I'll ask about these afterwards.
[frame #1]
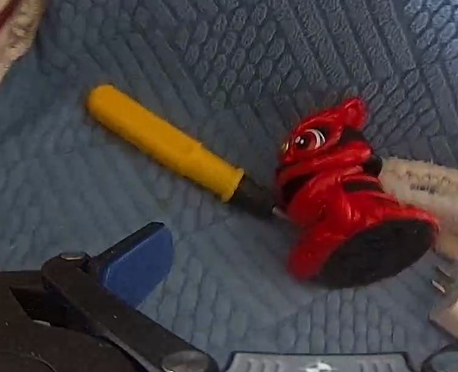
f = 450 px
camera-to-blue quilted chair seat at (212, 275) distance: 22.6 centimeters
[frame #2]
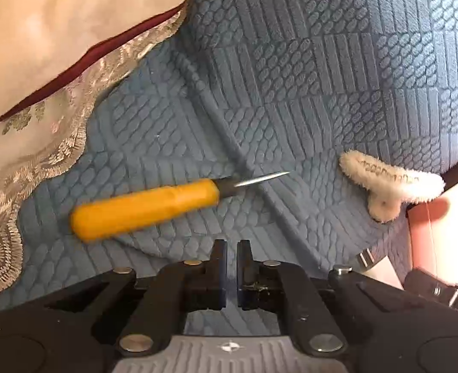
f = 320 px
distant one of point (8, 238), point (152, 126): point (152, 126)
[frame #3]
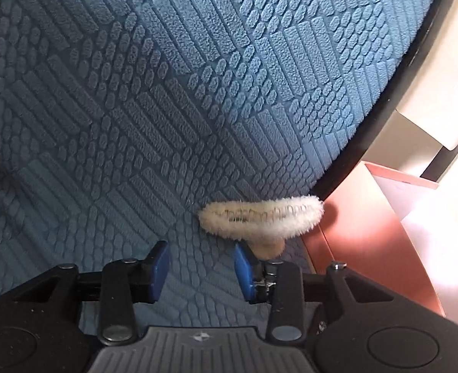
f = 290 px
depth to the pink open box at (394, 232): 23.5 centimeters
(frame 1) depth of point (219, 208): 24.6 centimeters
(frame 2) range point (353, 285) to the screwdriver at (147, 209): 13.4 centimeters
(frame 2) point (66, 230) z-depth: 17.1 centimeters
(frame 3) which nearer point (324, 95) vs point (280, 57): point (280, 57)
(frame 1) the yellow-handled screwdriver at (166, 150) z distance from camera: 23.8 centimeters
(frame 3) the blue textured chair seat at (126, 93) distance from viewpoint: 19.5 centimeters
